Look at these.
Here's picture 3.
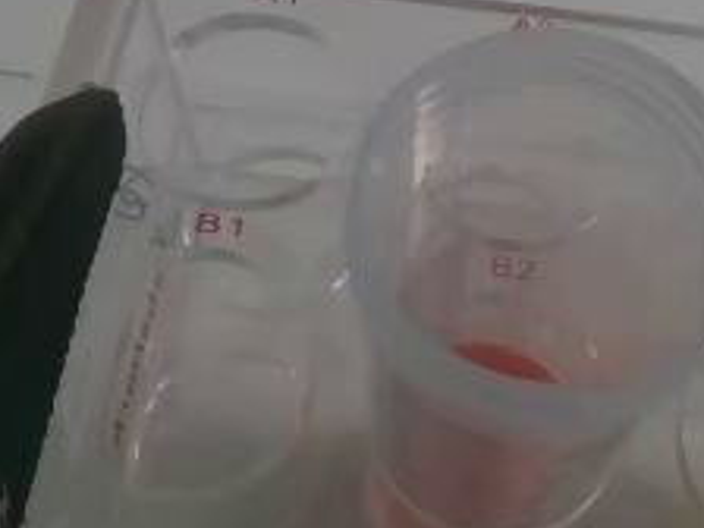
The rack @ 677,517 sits 17.7cm from the camera.
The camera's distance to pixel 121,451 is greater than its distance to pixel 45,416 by 9.0cm.
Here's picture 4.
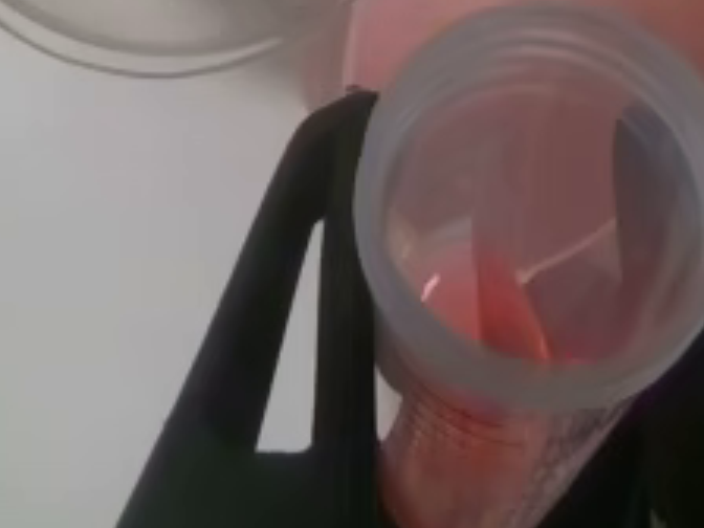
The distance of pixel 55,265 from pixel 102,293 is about 1.9cm.
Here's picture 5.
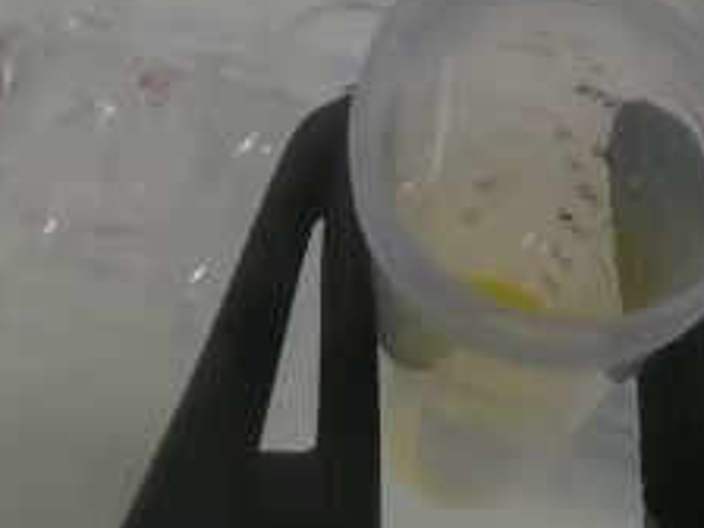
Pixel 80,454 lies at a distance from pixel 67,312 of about 3.6cm.
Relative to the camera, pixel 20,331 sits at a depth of 26.2cm.
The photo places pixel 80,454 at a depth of 25.1cm.
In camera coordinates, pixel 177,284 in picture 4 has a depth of 31.1cm.
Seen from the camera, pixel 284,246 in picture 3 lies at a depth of 19.7cm.
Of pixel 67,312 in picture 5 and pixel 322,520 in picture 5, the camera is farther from pixel 67,312 in picture 5.
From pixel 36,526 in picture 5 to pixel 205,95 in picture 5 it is 11.8cm.
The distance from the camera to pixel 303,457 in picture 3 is 18.4cm.
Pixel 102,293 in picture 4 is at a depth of 29.6cm.
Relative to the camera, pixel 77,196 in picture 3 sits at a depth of 10.6cm.
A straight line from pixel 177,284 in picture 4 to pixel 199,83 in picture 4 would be 6.7cm long.
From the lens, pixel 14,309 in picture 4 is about 28.3cm away.
